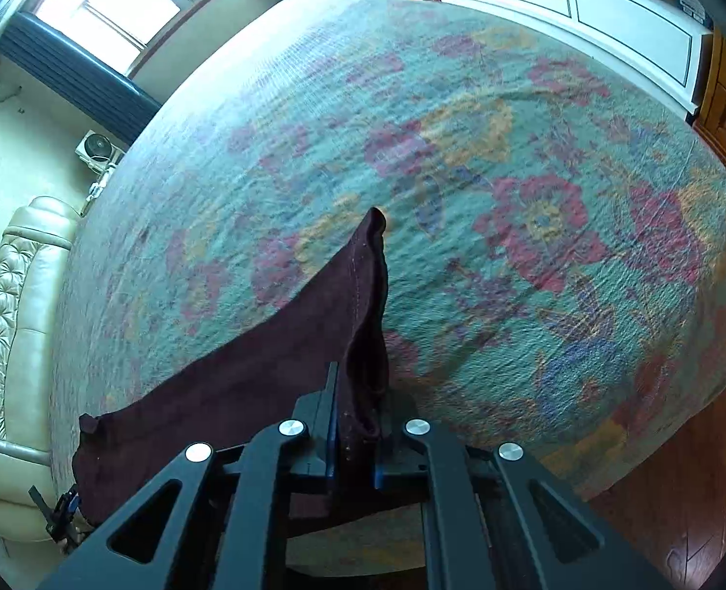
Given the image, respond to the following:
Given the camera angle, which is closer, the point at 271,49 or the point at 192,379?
the point at 192,379

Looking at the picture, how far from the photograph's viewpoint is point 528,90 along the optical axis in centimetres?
18.7

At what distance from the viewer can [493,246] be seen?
166mm

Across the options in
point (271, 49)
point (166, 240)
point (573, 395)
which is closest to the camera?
point (573, 395)

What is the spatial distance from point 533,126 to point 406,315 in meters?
0.18

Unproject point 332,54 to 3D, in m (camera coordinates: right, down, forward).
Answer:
(-0.044, -0.366, 0.343)

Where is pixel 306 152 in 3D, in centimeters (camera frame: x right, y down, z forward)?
(-5.6, -14.4, 27.2)

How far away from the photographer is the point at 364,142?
24.1cm

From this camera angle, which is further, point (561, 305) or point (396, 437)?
point (561, 305)

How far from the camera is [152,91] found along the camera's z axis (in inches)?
71.20

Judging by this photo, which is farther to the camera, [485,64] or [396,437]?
[485,64]

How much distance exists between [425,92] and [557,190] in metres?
0.16

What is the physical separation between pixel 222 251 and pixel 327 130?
0.17 meters

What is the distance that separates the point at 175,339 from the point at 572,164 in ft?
1.30

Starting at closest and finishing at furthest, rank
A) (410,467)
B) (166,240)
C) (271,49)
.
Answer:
(410,467), (166,240), (271,49)

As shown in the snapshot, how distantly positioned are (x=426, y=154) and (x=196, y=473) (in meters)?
0.24

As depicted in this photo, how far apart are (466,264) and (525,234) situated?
0.04 m

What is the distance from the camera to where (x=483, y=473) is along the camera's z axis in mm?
66

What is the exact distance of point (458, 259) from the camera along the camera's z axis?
17.4 cm

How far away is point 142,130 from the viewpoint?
1949 millimetres

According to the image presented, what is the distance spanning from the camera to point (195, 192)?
0.36 meters

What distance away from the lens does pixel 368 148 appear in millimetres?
237

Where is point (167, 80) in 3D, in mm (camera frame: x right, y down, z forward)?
(-1846, -2058, 1812)
